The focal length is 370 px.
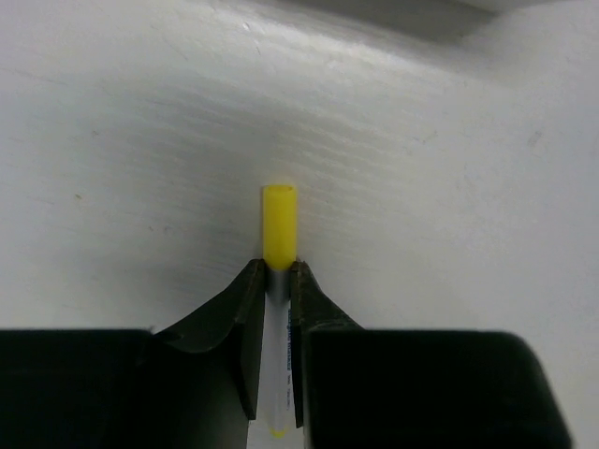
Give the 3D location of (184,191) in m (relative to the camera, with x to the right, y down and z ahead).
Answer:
(-0.040, -0.014, 0.137)

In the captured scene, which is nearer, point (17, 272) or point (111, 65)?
point (111, 65)

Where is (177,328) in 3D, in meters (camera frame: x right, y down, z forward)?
(-0.025, 0.022, 0.080)

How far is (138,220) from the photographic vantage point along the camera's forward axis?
14.1 cm

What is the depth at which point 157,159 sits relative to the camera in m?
0.132

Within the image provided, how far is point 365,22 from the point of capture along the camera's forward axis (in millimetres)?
119

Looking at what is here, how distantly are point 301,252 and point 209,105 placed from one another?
0.066m

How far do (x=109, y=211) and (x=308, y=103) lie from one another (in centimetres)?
8.5

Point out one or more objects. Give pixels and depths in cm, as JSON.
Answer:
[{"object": "yellow-capped white pen", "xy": [280, 223], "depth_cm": 13.9}, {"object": "bench", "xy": [449, 187], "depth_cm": 14.3}]

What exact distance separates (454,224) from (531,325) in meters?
0.070

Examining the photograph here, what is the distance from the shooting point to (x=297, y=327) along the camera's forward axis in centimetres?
8.2

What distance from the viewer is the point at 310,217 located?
14.4 centimetres

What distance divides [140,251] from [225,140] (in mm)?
56

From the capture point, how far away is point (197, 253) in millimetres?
147

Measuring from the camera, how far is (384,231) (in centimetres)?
14.8

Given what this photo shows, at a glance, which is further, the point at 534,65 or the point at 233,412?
the point at 534,65

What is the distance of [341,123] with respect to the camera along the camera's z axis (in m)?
0.131

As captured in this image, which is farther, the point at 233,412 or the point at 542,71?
the point at 542,71
